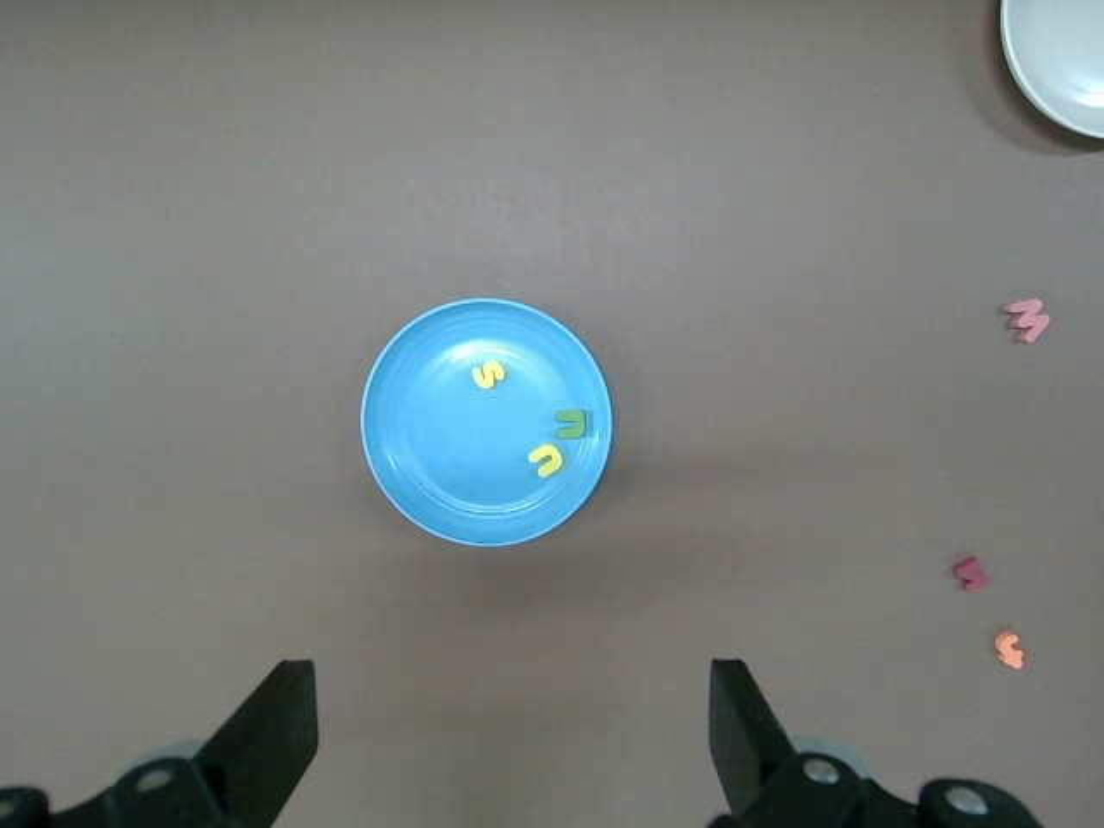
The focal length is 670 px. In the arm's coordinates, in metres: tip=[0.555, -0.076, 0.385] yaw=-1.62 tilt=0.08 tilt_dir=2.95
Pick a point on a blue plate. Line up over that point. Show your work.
Blue plate: pixel (433, 464)
Spot straight below the gripper: (550, 421)
Offset right in the image ≈ -0.095 m
Offset up in the image ≈ -0.034 m
Image right, in the arm's axes = (cos(yaw), sin(yaw)) = (cos(-1.62), sin(-1.62)) = (-0.049, -0.999)
Image up, in the arm's axes = (-sin(yaw), cos(yaw)) = (0.999, -0.049)
Move = offset right × image right + offset up × image up = -0.095 × (-0.049, -0.999) + (-0.034) × (0.999, -0.049) = (-0.029, 0.097) m
Goal = tip + move = (0.555, -0.076) + (-0.029, 0.097) = (0.526, 0.021) m
Distance to move = √((-0.029)² + 0.097²) = 0.101 m
Lined up to begin with (within 0.02 m)? 0.101 ≥ 0.02, so no
